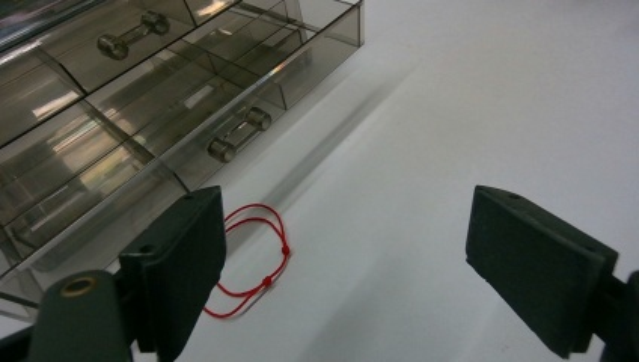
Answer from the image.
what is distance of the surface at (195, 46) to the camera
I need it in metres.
About 0.200m.
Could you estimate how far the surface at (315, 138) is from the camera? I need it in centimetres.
About 22.4cm.
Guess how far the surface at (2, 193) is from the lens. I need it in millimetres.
About 166mm.
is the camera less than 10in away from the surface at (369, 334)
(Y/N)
Y.
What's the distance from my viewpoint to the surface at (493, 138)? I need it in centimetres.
About 20.2cm.
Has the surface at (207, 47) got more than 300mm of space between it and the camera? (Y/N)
N.
